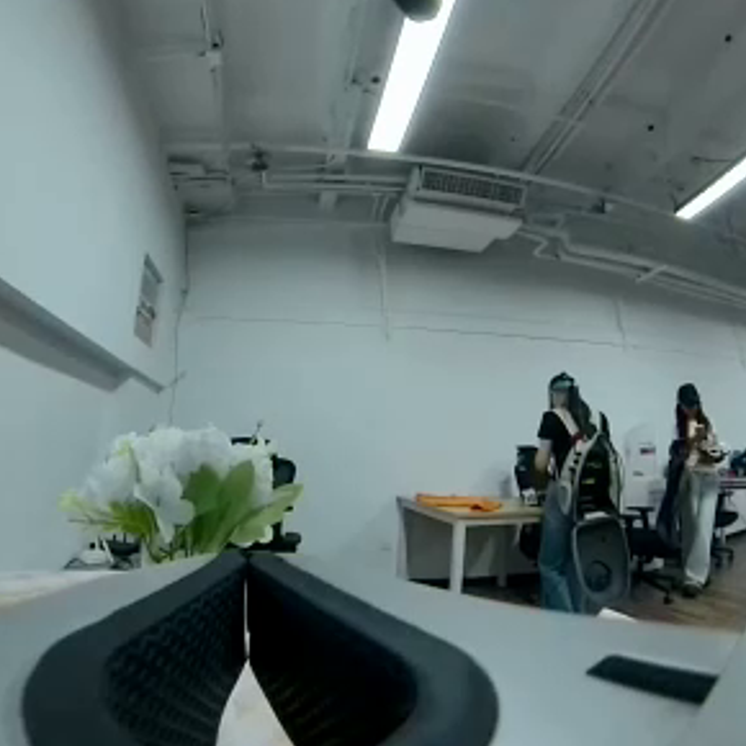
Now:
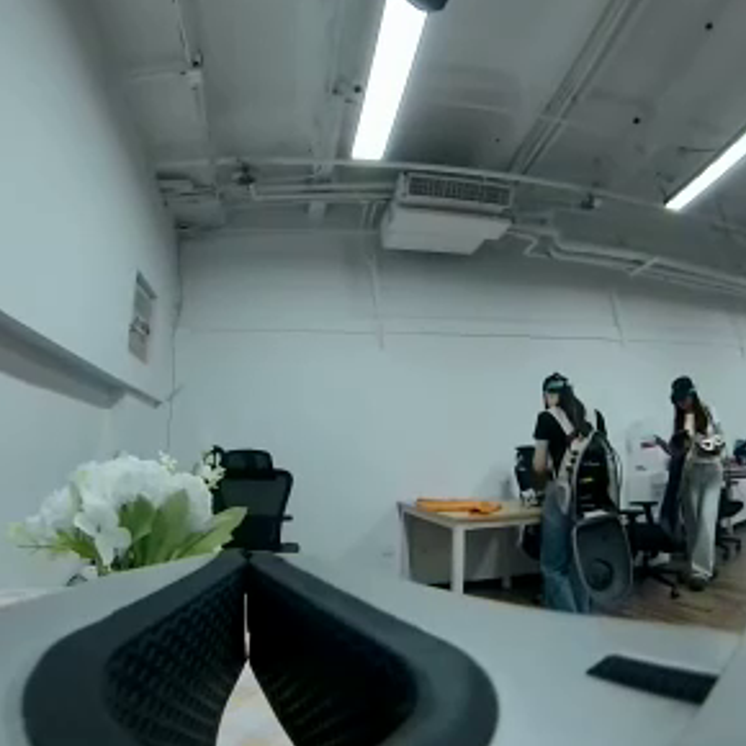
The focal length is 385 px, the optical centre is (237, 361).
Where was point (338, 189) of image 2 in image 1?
[350, 180]
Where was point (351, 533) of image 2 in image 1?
[348, 527]
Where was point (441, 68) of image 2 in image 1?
[461, 64]
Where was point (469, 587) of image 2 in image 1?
[467, 586]
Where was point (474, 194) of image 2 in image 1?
[487, 191]
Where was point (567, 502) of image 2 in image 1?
[568, 503]
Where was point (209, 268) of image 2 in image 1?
[217, 254]
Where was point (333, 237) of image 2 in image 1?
[342, 229]
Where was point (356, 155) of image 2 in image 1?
[371, 147]
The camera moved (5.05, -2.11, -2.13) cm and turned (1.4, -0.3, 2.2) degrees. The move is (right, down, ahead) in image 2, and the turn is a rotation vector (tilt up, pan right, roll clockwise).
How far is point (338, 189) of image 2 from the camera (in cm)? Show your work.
Match in image 1: (350, 180)
Lens distortion: too large to triangulate
Depth ≈ 282.6 cm
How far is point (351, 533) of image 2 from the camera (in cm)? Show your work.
Match in image 1: (348, 527)
Lens distortion: too large to triangulate
Depth ≈ 272.0 cm
